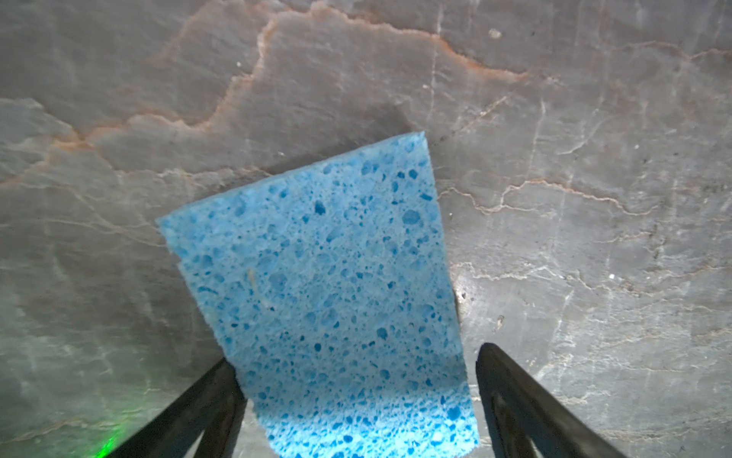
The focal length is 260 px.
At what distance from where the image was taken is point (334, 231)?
0.074 m

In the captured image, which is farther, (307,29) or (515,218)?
(515,218)

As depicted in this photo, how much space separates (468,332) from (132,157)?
13.2 centimetres

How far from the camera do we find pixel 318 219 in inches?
2.85

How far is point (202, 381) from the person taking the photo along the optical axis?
75 mm

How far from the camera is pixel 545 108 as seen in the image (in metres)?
0.088

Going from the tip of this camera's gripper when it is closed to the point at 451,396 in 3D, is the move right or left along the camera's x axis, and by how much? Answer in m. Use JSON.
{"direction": "right", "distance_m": 0.030}

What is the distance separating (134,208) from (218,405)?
0.062 meters

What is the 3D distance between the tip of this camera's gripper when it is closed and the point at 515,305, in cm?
6.6

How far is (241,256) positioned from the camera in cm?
7.3

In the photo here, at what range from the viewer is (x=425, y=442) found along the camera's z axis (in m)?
0.092

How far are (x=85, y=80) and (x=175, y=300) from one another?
0.214ft

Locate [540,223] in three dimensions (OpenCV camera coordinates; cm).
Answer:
(6.7, 0.1, 9.9)

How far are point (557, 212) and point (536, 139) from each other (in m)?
0.029

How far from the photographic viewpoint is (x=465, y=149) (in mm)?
88

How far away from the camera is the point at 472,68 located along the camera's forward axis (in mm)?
82

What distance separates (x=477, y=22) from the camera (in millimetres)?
78

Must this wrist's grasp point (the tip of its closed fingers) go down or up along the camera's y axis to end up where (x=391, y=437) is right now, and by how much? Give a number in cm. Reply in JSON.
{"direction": "down", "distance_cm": 2.2}

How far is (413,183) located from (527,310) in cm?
8.0

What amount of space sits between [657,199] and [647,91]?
0.041 meters

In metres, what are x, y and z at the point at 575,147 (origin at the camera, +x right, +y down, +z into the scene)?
(0.076, -0.024, 0.093)

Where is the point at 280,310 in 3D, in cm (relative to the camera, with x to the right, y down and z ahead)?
(-2.6, 2.6, 7.8)

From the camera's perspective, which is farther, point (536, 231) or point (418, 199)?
point (536, 231)

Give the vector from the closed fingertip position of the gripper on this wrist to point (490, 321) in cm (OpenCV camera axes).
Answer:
(5.2, -1.0, 1.2)
